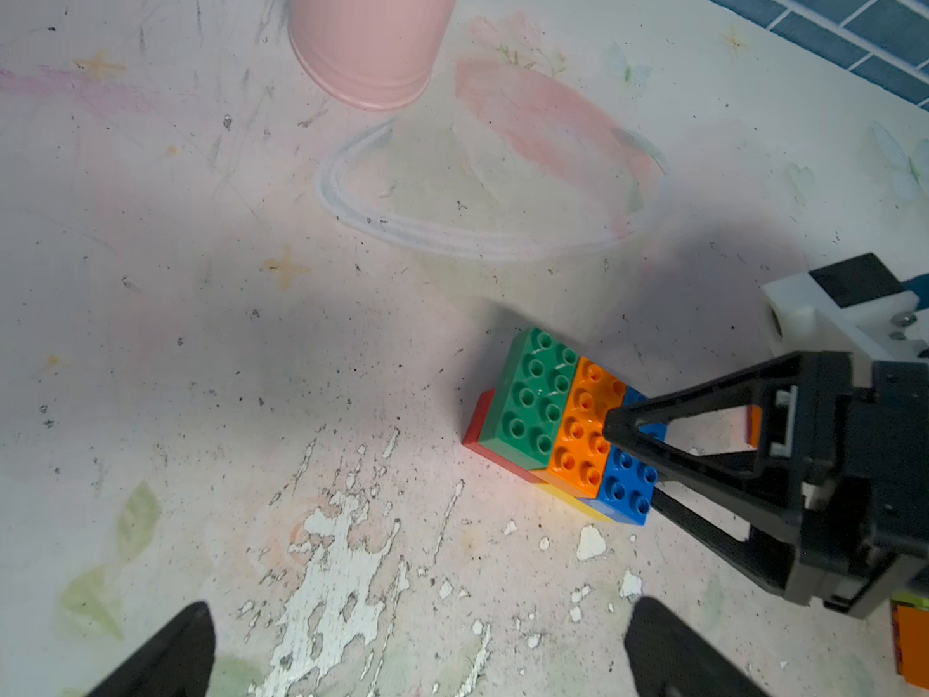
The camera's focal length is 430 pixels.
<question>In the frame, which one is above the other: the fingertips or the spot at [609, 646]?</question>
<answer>In the frame, the fingertips are above the spot at [609, 646].</answer>
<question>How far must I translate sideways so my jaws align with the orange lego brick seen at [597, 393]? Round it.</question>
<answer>For the orange lego brick seen at [597, 393]: 9 cm right.</answer>
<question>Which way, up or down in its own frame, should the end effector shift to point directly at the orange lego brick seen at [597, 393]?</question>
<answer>To aim directly at the orange lego brick seen at [597, 393], the end effector must shift, in its own frame, down.</answer>
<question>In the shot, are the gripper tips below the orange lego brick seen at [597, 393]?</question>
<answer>Yes.</answer>
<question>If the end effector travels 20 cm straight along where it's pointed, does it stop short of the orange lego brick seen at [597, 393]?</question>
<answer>no</answer>
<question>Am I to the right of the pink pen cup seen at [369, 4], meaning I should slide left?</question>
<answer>yes</answer>
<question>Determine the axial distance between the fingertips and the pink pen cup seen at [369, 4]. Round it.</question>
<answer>Roughly 20 cm.</answer>
